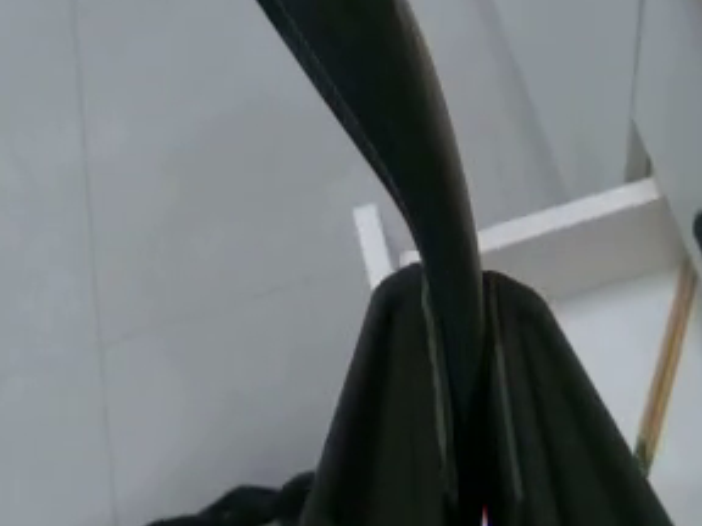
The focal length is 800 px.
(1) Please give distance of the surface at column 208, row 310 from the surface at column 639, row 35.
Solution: 90.7 centimetres
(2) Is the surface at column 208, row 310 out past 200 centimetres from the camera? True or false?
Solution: false
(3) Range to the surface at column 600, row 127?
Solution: 66.0 centimetres
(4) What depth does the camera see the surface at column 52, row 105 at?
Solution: 153.8 centimetres
